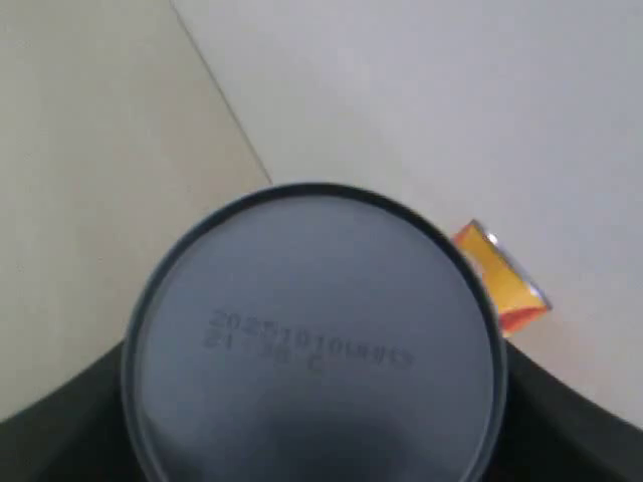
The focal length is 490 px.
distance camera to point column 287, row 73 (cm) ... 52.1
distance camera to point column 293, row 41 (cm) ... 50.6
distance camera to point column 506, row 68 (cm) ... 34.5
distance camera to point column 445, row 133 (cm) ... 38.7
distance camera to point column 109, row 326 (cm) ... 36.1
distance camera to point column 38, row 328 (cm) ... 33.7
